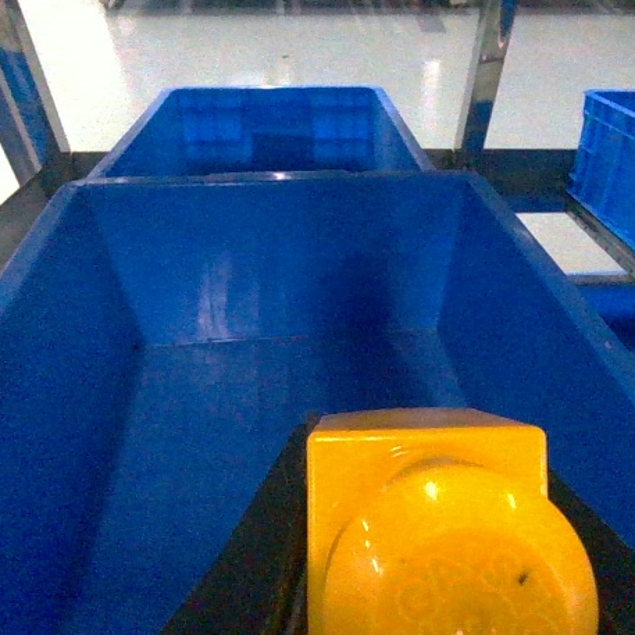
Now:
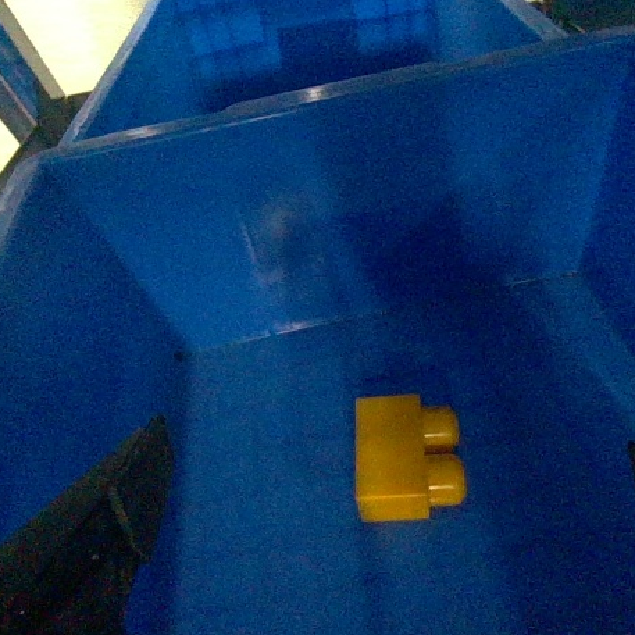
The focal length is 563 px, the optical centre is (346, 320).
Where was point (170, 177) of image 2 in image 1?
[162, 214]
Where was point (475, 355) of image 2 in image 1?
[353, 373]
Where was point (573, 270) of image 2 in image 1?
[431, 328]
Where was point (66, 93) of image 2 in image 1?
[71, 150]
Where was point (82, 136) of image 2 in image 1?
[104, 176]
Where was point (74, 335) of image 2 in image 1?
[79, 301]
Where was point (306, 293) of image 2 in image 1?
[240, 314]
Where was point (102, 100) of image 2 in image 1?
[117, 157]
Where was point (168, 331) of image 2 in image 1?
[133, 326]
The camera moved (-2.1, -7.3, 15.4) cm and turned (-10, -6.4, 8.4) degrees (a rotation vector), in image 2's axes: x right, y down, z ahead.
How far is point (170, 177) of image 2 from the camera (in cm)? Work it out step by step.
Same point in image 1: (162, 214)
Lens distortion: small
With the camera's turn undone = (162, 214) rotated by (10, 6.4, -8.4) degrees = (202, 138)
Shift in y = 138 - 177 = -39 px
Pixels from centre = 138 - 320 = -182 px
Depth = (focal length * move down - pixels from centre * move ahead) / shift = (563 * (-7.3) - (-182) * 15.4) / (-39) = (-4109.9 - (-2802.8)) / (-39) = -1307.1 / (-39) = 33.5 cm
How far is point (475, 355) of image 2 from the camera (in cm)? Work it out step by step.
Same point in image 1: (353, 373)
Lens distortion: small
With the camera's turn undone = (353, 373) rotated by (10, 6.4, -8.4) degrees = (417, 269)
Shift in y = 269 - 355 = -86 px
Pixels from centre = 269 - 320 = -51 px
Depth = (focal length * move down - pixels from centre * move ahead) / shift = (563 * (-7.3) - (-51) * 15.4) / (-86) = (-4109.9 - (-785.4)) / (-86) = -3324.5 / (-86) = 38.7 cm
